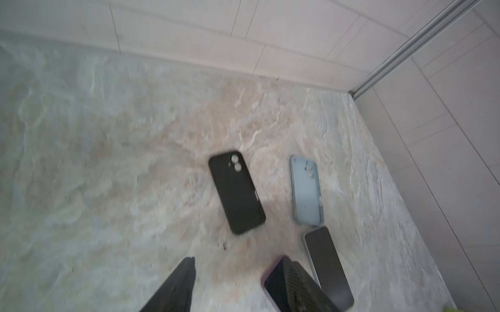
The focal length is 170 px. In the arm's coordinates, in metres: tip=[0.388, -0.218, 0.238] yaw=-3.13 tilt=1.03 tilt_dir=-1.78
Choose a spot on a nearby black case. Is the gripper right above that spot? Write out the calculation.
Nearby black case: pixel (236, 192)
Going straight down, the gripper lands at: (192, 273)
Offset right in the image: about 0.066 m
Offset up in the image: about 0.127 m
Image right, in the arm's axes = (cos(yaw), sin(yaw)) = (cos(-3.13), sin(-3.13)) = (-1.000, -0.012)
Image up, in the arm's axes = (-sin(yaw), cos(yaw)) = (0.012, -1.000)
Move = offset right * image right + offset up * image up = 0.066 * (-1.000, -0.012) + 0.127 * (0.012, -1.000) = (-0.064, -0.128) m
New position = tip + move = (0.388, -0.218) + (-0.064, -0.128) = (0.324, -0.346) m
Length of the move = sqrt((-0.064)^2 + (-0.128)^2) = 0.143 m
Lined up (within 0.02 m)? 0.143 >= 0.02, so no
